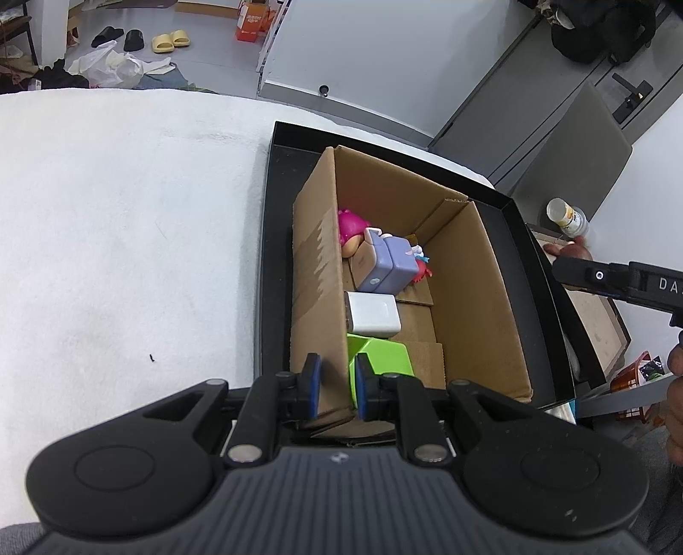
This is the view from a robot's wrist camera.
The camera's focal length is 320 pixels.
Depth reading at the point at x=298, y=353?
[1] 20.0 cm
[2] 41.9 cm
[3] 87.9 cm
[1] 20.0 cm
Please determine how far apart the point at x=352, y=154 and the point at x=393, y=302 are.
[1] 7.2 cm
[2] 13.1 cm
[2] 13.1 cm
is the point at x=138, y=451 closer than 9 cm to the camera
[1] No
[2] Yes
[2] Yes
